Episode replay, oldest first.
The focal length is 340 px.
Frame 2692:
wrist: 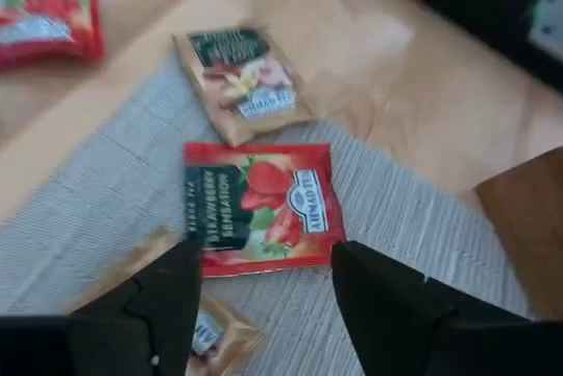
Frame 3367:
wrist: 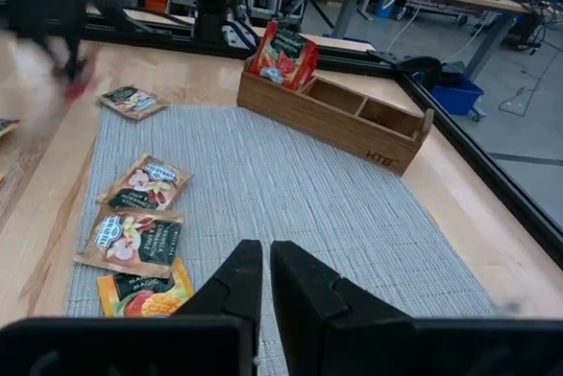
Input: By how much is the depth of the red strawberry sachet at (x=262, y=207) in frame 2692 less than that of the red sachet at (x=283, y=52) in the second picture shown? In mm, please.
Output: 284
